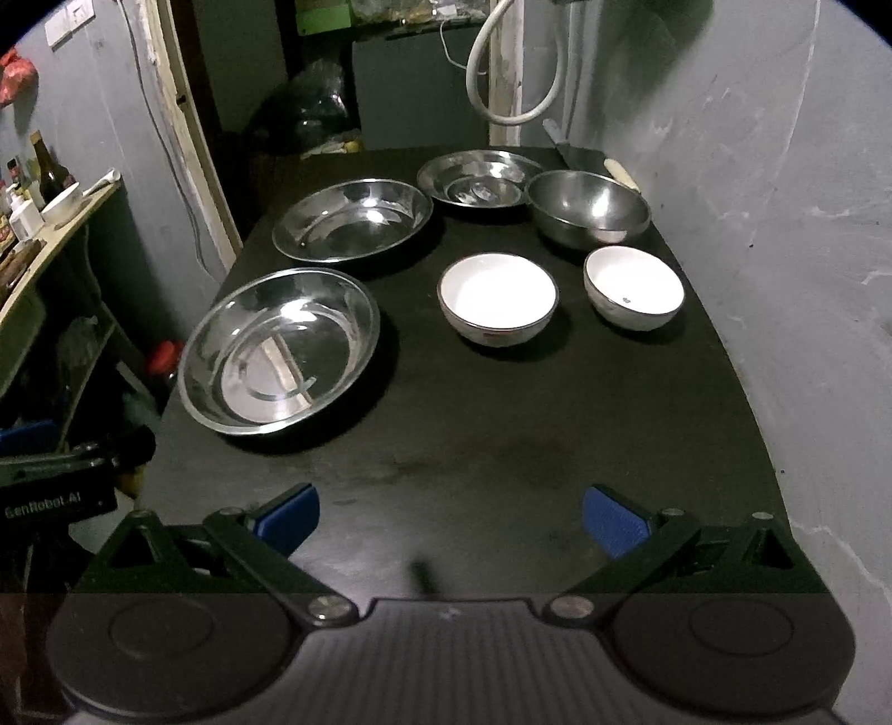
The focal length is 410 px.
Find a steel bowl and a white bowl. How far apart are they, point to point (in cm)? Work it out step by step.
Steel bowl: at (292, 338), depth ≈ 31.3 cm
White bowl: at (497, 300), depth ≈ 30.9 cm
Offset across the image ≈ 16.4 cm
Depth offset = 31.3 − 30.9 = 0.4 cm
Straight-line distance = √(offset across the image² + depth offset²) = √(16.4² + 0.4²) = 16.4 cm
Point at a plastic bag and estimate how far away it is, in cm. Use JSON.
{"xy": [305, 111], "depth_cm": 138.8}
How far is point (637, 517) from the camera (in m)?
0.098
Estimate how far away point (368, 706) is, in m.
0.035
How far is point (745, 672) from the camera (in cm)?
3.3
